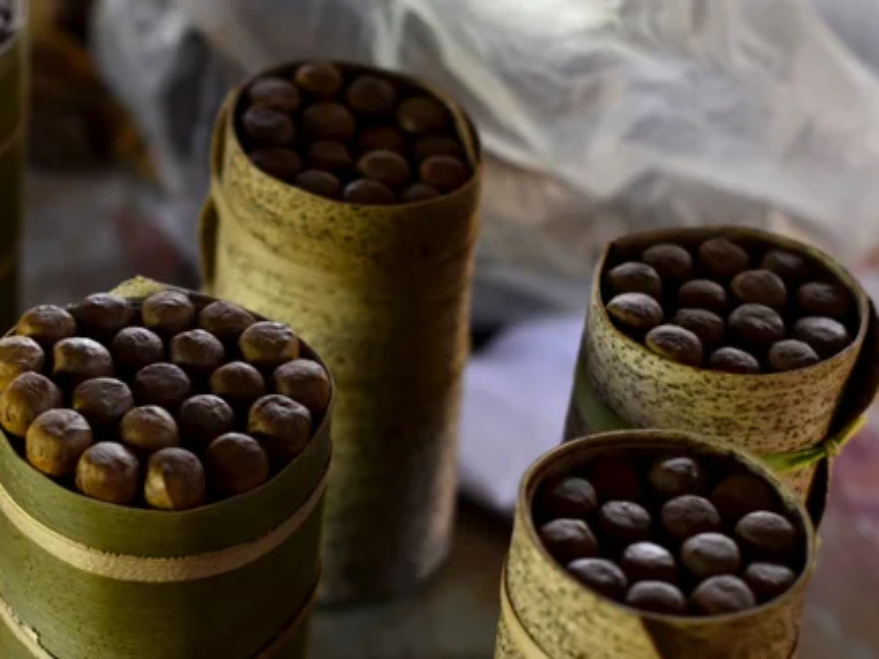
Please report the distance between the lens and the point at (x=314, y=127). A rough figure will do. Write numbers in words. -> Seventy-nine centimetres.
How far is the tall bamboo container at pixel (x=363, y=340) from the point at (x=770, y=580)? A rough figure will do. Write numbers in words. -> Eighteen centimetres.
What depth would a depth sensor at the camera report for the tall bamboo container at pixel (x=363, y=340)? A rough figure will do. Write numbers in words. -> Seventy-eight centimetres.
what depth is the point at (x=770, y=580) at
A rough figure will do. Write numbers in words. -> Sixty-four centimetres.
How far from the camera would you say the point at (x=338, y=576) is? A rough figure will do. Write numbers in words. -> Eighty-three centimetres.
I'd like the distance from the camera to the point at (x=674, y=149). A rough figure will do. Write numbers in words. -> Eighty-eight centimetres.
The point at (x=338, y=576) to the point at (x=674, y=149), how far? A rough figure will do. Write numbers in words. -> Twenty centimetres.
